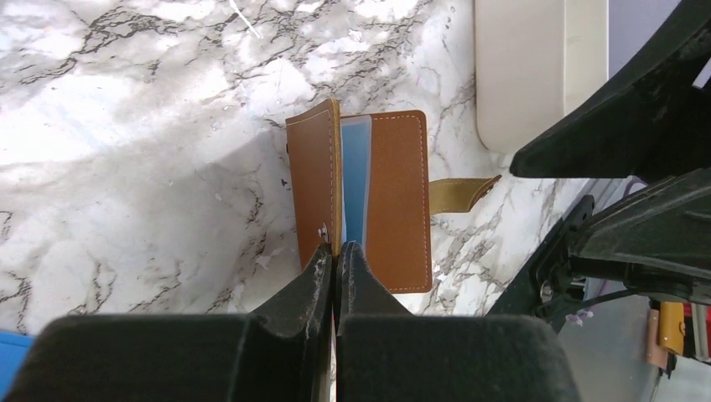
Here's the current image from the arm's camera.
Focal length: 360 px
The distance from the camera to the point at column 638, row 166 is 19.3 cm.
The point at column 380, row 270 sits 20.3 cm from the camera.
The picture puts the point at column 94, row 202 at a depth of 15.4 cm.
